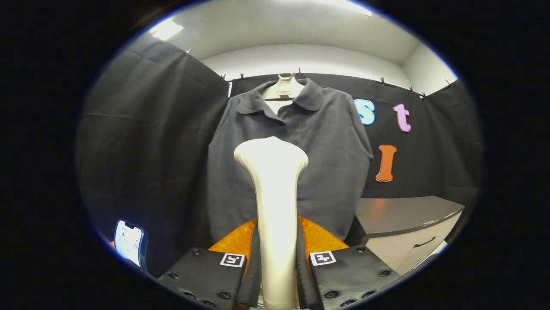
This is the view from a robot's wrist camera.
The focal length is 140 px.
I'd like the distance from the camera to the spot at pixel (298,86). Report lengths in m.
Answer:
approx. 0.407 m
The spot at pixel (188,137) or the white garment steamer at (273,189): which one is farther away from the camera?
Answer:
the spot at pixel (188,137)
how far past the dark grey collared shirt at (326,141) is the spot at pixel (235,60), depth-wise
Report lengths in m.
Answer:
approx. 1.345 m
Check which of the spot at pixel (182,123) and the spot at pixel (327,139) is farther from the camera.
Answer:
the spot at pixel (182,123)
Say the depth of the spot at pixel (297,144). Report lengths in m.
Answer:
approx. 0.354 m
Depth estimate for the spot at pixel (181,184), please. Report lengths in m.
Answer:
approx. 0.725 m
